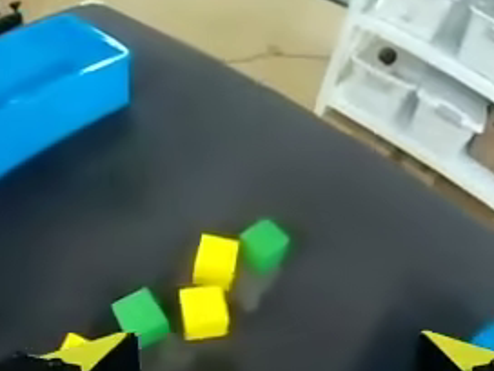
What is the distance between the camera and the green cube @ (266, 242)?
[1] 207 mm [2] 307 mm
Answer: [2] 307 mm
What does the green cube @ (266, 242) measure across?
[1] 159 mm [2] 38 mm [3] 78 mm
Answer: [2] 38 mm
